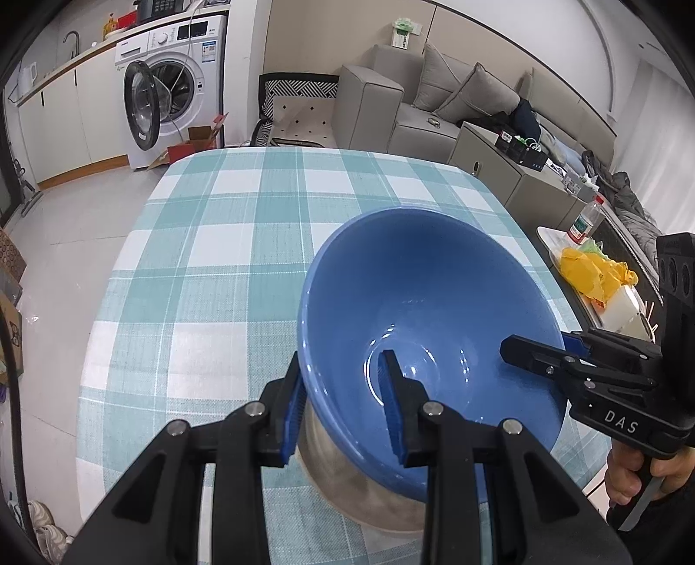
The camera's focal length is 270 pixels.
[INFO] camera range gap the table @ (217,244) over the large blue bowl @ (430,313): 100 mm
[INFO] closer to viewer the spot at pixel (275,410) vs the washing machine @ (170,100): The spot at pixel (275,410)
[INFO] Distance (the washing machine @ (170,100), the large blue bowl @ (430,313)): 1360 mm
